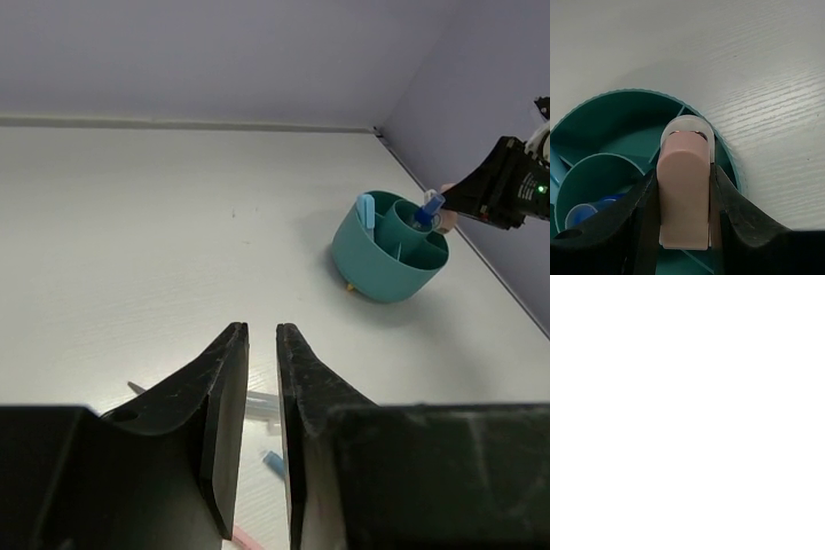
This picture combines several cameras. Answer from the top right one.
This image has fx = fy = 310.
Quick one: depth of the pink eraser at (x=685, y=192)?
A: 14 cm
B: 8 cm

A

